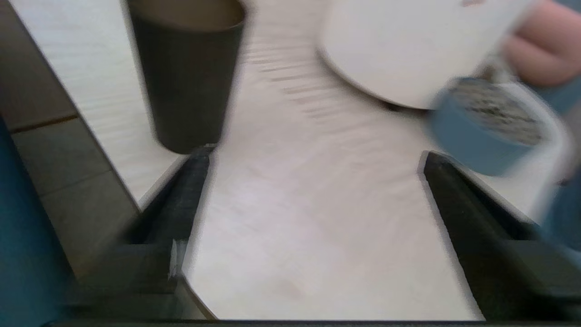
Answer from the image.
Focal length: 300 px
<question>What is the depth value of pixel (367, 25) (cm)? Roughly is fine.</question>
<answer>34 centimetres</answer>
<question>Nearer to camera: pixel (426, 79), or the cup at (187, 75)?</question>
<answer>the cup at (187, 75)</answer>
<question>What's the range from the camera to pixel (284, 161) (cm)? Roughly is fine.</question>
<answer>29 centimetres</answer>
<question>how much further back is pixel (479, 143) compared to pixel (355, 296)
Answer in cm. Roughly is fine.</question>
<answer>11 centimetres</answer>
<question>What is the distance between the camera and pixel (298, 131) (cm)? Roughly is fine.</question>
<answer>33 centimetres</answer>
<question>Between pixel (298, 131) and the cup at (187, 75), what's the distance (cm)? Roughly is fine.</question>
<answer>14 centimetres</answer>
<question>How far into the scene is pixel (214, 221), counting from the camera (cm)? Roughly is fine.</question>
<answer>23 centimetres</answer>
